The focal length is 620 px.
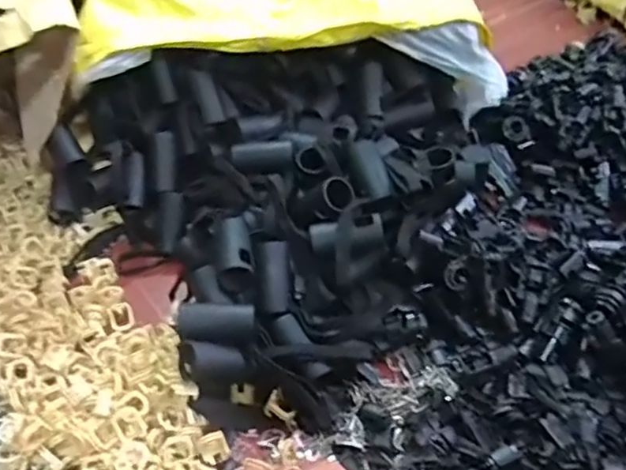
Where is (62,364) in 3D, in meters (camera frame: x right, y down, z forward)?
(-0.216, 0.112, 0.514)

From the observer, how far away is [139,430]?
1.515 feet

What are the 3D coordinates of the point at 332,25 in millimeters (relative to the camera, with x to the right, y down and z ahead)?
(17, -212, 646)

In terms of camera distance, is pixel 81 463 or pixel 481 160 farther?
pixel 481 160

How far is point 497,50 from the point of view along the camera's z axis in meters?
0.919

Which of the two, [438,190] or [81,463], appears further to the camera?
[438,190]

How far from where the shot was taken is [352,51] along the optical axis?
69.3cm

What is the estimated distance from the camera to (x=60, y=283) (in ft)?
1.949

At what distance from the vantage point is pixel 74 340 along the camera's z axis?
54.0 centimetres

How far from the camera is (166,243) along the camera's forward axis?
620mm

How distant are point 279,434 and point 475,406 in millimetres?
155

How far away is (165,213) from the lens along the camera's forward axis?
0.623 meters

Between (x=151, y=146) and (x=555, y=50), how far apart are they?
57.2 centimetres

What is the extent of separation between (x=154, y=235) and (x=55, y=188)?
11.8cm

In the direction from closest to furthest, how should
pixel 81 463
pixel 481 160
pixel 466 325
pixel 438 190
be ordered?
pixel 81 463 → pixel 466 325 → pixel 438 190 → pixel 481 160

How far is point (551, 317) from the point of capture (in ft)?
1.686

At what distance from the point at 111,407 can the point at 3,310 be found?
0.167 meters

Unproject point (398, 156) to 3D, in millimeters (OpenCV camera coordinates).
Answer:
(79, -74, 606)

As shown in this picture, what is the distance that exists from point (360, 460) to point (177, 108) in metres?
0.404

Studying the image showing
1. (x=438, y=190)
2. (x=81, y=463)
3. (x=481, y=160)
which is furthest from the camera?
(x=481, y=160)

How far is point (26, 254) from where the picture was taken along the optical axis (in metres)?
0.608

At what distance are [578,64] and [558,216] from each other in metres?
0.297
